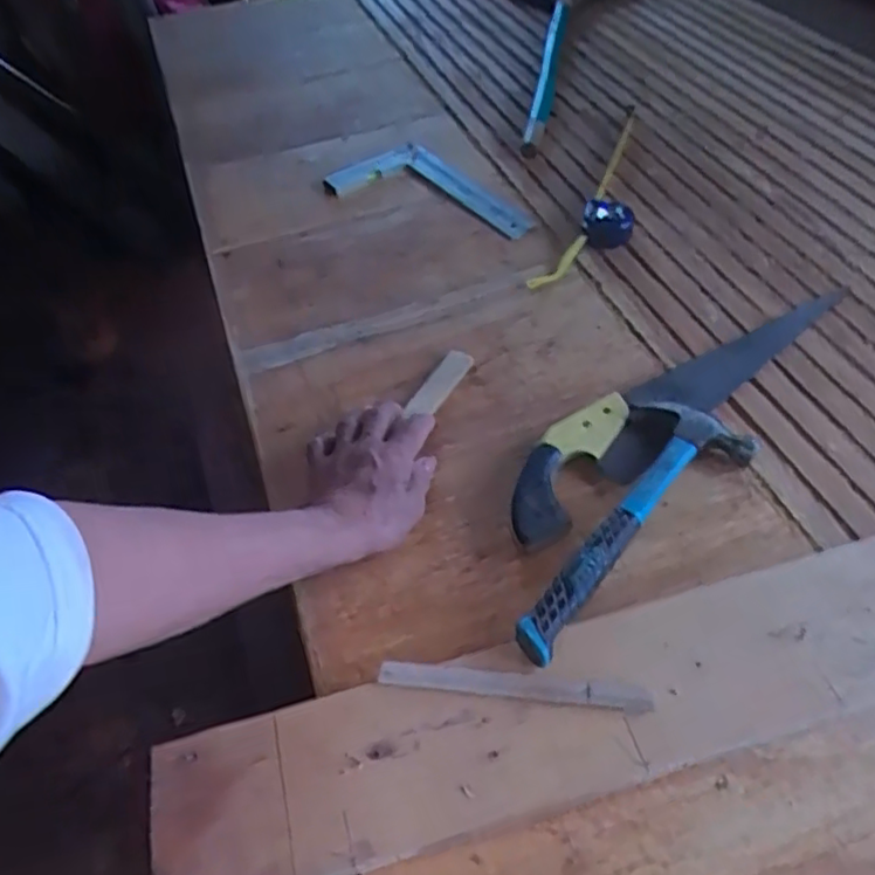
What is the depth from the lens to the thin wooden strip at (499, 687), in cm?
49.2
